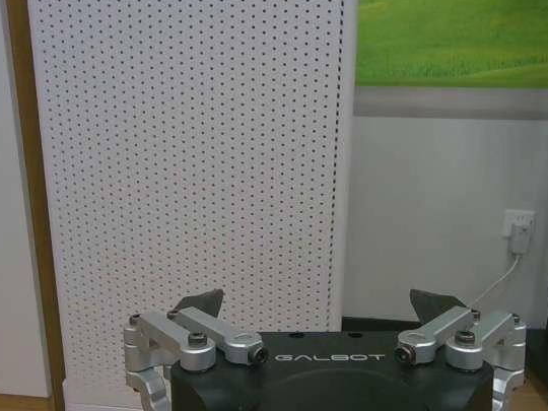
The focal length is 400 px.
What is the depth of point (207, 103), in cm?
66.1
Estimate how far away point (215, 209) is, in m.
0.70
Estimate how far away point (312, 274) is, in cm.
70.5
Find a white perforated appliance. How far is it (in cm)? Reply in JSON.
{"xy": [185, 159], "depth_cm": 68.6}
